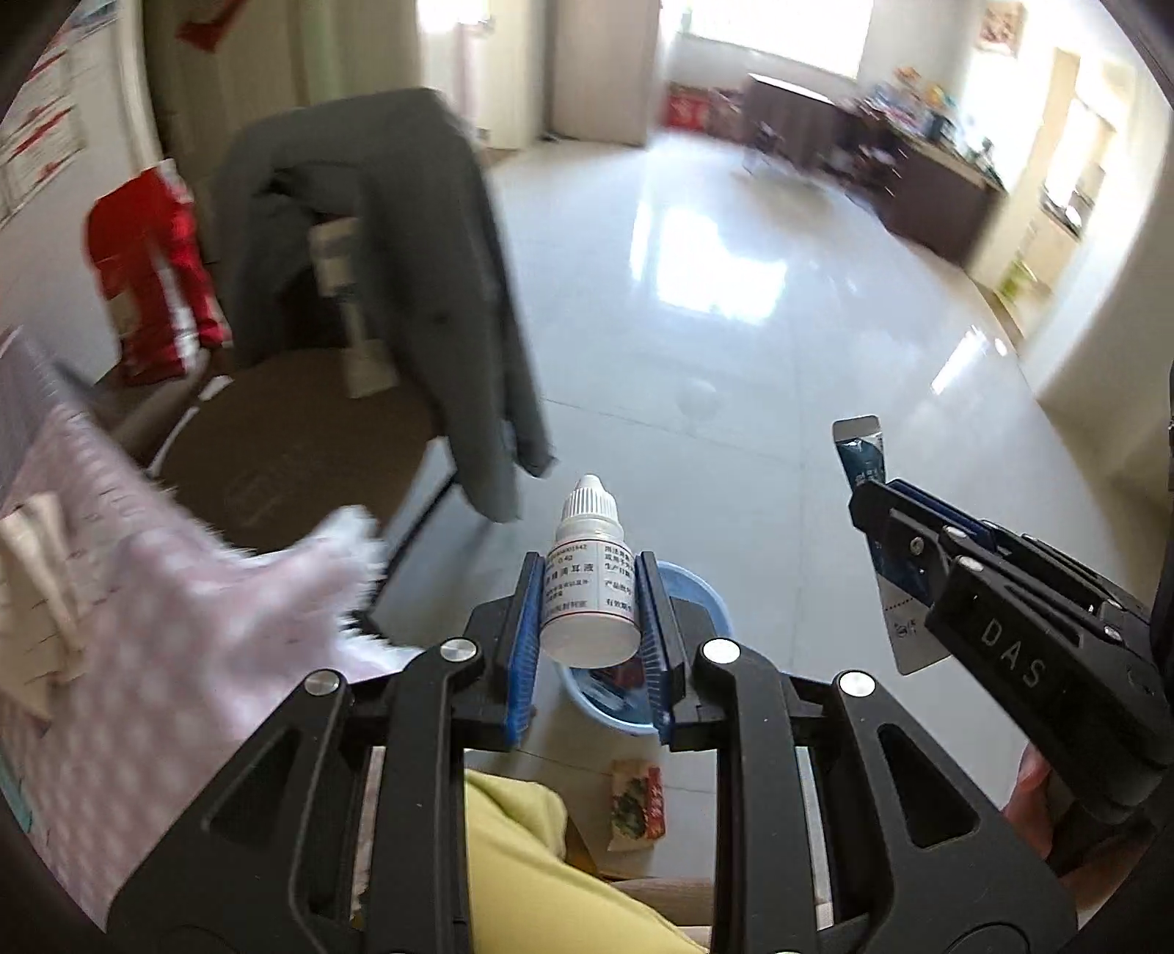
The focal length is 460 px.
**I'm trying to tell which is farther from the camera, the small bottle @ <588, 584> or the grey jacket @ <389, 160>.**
The grey jacket sits farther back.

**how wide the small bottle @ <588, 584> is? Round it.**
roughly 2 cm

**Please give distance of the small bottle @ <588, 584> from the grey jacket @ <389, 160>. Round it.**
My estimate is 48 cm.

